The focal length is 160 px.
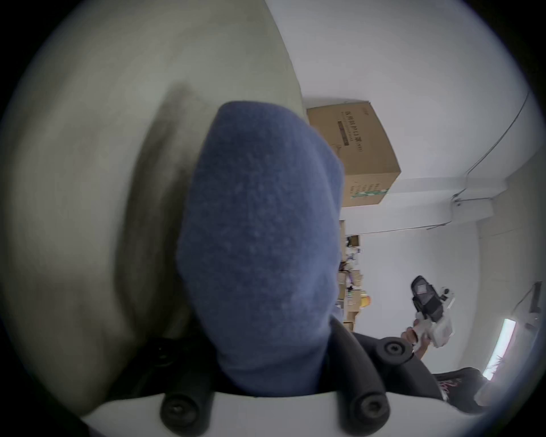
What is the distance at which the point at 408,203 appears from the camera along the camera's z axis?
226.3 cm

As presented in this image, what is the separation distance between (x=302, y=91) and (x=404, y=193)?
213.7 cm

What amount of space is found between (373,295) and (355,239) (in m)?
1.170

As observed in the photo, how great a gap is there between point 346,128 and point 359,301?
2501 millimetres

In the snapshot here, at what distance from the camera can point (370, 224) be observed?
8.952 feet

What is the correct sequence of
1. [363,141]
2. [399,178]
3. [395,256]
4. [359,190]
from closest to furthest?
1. [363,141]
2. [359,190]
3. [399,178]
4. [395,256]

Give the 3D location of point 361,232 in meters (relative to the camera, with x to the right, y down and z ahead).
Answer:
(1.669, 0.252, 2.763)

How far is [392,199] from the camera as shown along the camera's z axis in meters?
2.152

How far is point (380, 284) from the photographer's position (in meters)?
2.481

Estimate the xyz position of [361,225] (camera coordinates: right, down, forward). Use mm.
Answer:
(1685, 119, 2784)

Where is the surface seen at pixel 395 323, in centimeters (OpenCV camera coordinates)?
(238.3, 202.6, 211.9)

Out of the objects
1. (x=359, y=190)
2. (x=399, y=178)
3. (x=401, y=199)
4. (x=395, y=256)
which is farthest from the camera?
(x=395, y=256)

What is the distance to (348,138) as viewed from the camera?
0.827 m

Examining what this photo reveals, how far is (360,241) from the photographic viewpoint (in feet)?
9.338

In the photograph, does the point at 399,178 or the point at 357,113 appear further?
the point at 399,178

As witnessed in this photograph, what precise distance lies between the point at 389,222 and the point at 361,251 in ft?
2.636

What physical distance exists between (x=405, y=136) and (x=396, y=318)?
3.135 metres

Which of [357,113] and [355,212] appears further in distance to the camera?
[355,212]

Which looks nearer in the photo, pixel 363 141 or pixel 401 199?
pixel 363 141

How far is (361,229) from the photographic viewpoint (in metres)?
2.779

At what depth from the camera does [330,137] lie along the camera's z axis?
865mm

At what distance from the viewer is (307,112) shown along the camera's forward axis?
0.974 metres

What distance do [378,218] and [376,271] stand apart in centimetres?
103.0
